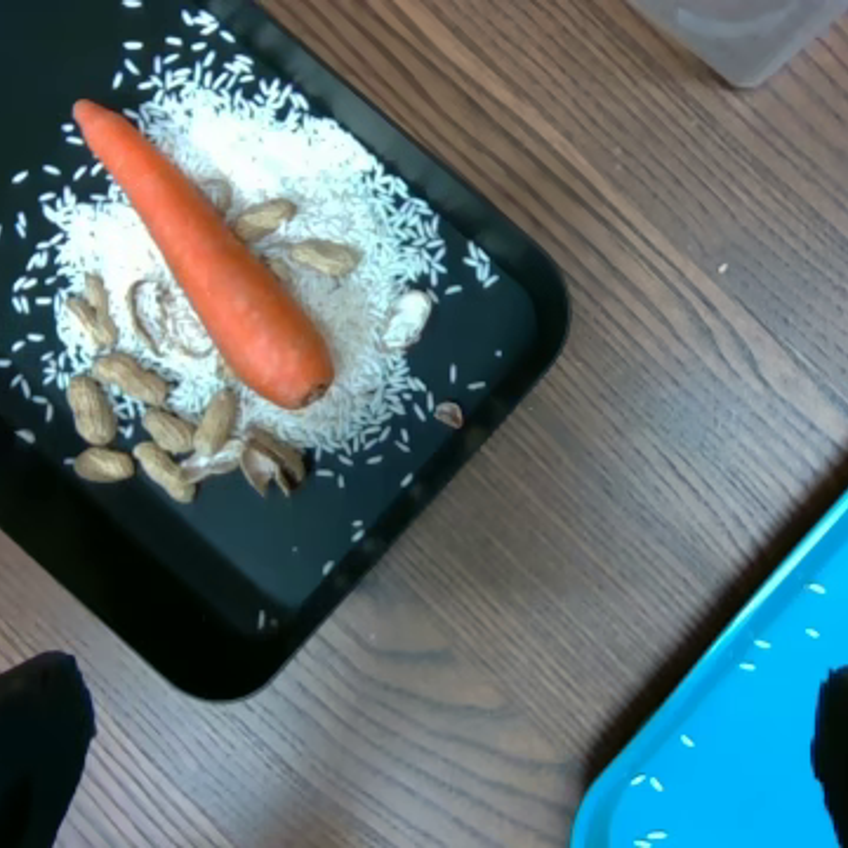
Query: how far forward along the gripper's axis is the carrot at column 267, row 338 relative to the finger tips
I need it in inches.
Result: about 6 inches
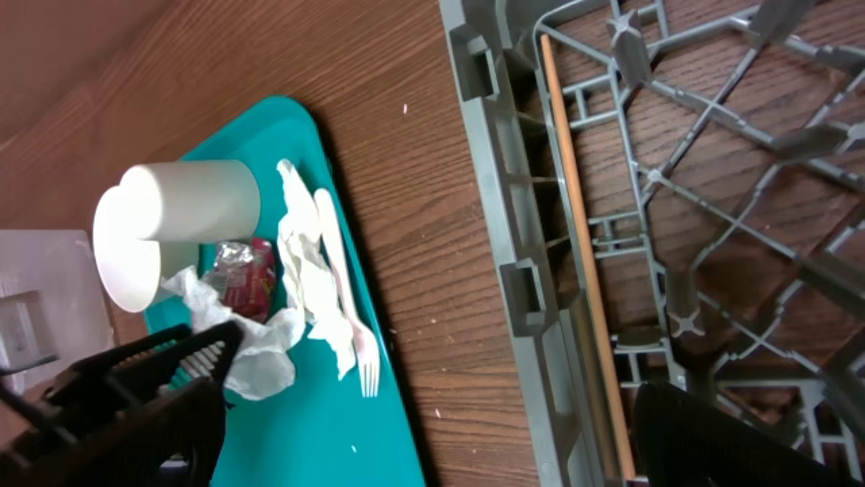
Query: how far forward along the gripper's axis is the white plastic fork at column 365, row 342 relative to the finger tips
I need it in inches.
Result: about 7 inches
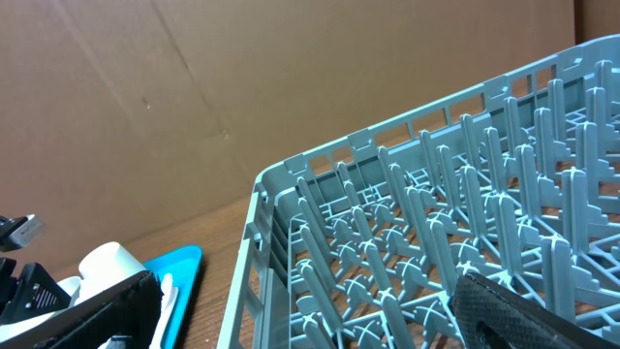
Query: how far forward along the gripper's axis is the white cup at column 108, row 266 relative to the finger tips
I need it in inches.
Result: about 11 inches
